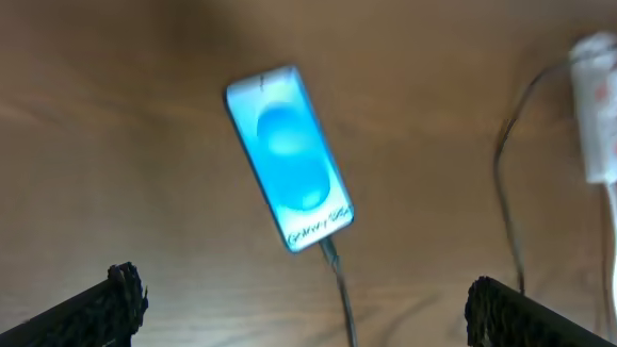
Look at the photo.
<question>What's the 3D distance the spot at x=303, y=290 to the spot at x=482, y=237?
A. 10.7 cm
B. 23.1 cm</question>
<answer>B.</answer>
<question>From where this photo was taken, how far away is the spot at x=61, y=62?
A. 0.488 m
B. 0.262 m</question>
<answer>B.</answer>
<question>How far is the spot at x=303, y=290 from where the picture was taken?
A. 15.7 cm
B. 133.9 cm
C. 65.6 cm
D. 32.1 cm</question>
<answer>D.</answer>
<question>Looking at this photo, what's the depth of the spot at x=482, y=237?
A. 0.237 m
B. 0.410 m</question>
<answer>B.</answer>
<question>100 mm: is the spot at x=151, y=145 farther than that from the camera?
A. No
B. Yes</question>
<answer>B.</answer>
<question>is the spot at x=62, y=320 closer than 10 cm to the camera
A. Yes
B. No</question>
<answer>A.</answer>
